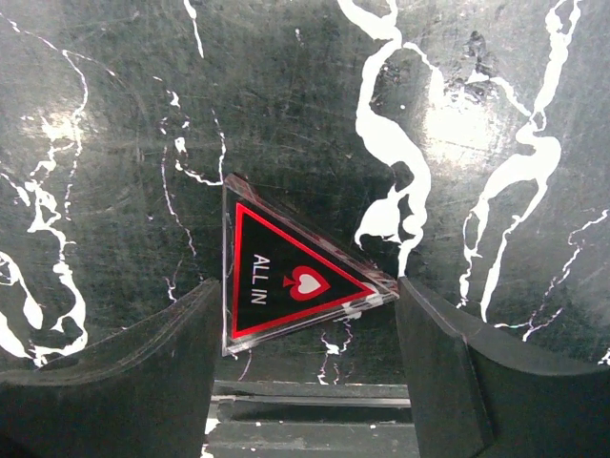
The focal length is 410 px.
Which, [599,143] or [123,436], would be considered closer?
[123,436]

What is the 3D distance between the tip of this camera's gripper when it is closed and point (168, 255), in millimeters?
47

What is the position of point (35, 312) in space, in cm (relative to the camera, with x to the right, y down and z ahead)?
(-10.6, 3.3, 16.4)

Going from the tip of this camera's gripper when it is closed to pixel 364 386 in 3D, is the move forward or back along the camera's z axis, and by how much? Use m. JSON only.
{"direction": "forward", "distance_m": 0.028}

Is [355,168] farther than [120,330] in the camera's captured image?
No

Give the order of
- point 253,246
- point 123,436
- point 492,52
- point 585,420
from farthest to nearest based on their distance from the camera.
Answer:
point 253,246 > point 492,52 > point 123,436 > point 585,420

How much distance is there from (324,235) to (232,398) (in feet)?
0.322

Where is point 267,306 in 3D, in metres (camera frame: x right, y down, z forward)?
(-0.013, 0.028, 0.147)

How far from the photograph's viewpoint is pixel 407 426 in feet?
0.633

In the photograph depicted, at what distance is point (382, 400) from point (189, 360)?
0.361 ft

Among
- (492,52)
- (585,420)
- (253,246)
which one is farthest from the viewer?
(253,246)

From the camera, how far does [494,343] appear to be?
83 millimetres

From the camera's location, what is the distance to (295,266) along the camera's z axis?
138 mm

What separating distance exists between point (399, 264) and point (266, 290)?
0.158 ft

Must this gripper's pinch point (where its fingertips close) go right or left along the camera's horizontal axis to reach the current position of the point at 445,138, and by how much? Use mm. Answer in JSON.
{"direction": "right", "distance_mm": 47}

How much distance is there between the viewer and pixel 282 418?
0.194 metres

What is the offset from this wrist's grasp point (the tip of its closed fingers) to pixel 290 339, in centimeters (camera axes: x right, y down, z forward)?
(-0.2, 2.5, 1.6)

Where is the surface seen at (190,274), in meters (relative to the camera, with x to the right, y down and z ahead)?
(-0.042, 0.017, 0.153)

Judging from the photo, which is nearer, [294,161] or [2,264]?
[294,161]

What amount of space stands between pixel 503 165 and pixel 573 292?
0.061 m

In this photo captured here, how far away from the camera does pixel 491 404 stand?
0.068 m

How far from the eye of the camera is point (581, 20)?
0.109 meters

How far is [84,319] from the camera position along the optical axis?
16.5 centimetres

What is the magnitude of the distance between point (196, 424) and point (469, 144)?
0.114 metres

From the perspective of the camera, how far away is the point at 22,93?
0.125 meters

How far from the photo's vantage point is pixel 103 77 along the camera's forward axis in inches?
4.81

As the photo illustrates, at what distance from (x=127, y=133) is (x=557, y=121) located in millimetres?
132
